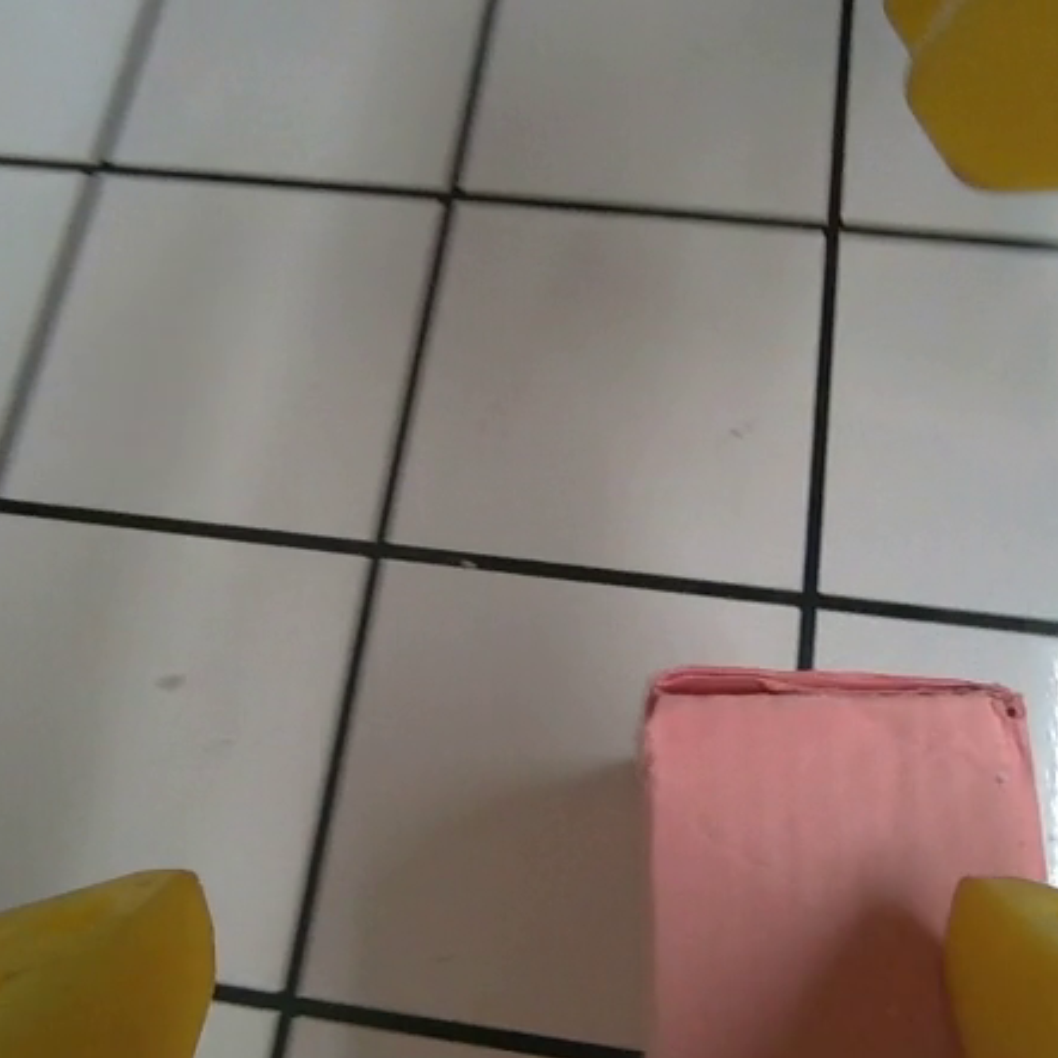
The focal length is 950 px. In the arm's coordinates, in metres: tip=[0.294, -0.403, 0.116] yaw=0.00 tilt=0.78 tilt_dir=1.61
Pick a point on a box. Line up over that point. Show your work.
Box: at (832, 920)
Spot straight below the gripper: (597, 907)
Error right in the image ≈ 0.026 m
Error up in the image ≈ 0.000 m
Image right, in the arm's axes = (cos(yaw), sin(yaw)) = (cos(0.00), sin(0.00)) = (1.000, 0.000)
Image up, in the arm's axes = (-sin(yaw), cos(yaw)) = (0.000, 1.000)
Move = error right × image right + error up × image up = 0.026 × (1.000, 0.000) + 0.000 × (0.000, 1.000) = (0.026, 0.000) m
Goal = tip + move = (0.294, -0.403) + (0.026, 0.000) = (0.320, -0.403) m
Distance to move = √(0.026² + 0.000²) = 0.026 m
Lined up before moving (within 0.02 m)? 0.026 ≥ 0.02, so no
